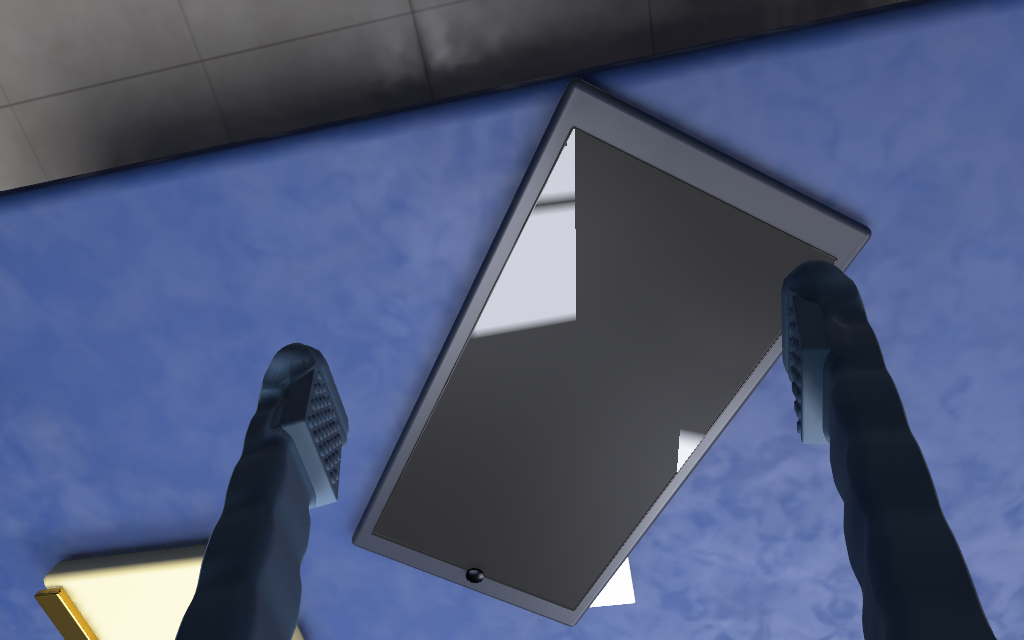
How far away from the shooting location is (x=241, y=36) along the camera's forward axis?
110.1 cm

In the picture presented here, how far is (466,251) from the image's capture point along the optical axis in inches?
16.81

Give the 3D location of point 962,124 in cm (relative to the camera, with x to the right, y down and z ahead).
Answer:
(27.4, -11.9, 37.6)

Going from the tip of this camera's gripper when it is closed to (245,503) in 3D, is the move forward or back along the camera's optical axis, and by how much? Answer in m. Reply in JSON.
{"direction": "back", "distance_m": 0.054}

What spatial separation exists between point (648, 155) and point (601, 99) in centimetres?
4.5

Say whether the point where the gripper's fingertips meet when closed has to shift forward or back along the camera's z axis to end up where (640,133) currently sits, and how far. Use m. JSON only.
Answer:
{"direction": "forward", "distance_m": 0.200}

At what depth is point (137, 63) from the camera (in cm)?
112.9

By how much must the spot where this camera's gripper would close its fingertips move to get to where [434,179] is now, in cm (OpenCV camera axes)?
(-6.2, -10.2, 23.1)

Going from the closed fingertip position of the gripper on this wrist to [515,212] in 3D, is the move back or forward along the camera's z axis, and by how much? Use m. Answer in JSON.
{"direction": "forward", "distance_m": 0.225}

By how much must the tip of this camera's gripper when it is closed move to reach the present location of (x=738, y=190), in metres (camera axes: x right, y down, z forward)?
(0.132, -0.091, 0.211)

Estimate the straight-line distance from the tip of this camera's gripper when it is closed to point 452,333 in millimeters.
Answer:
272

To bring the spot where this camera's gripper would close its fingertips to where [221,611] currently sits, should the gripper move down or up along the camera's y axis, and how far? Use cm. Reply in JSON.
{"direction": "down", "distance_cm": 3.6}

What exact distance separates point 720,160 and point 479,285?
17.4cm

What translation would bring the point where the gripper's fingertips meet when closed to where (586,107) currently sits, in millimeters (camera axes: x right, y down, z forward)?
(34, -137, 195)

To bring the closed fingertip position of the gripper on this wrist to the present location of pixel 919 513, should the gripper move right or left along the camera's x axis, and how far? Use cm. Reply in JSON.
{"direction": "right", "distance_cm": 4.8}

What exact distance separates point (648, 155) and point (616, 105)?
0.119 ft

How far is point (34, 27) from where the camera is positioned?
111.2 cm

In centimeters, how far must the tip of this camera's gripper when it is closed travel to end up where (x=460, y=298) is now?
27.1

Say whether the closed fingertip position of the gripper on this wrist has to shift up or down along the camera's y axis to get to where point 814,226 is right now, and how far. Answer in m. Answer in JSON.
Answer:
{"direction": "up", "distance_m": 0.069}

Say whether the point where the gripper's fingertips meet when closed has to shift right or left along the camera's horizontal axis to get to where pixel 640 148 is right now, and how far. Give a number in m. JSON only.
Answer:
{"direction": "right", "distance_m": 0.068}
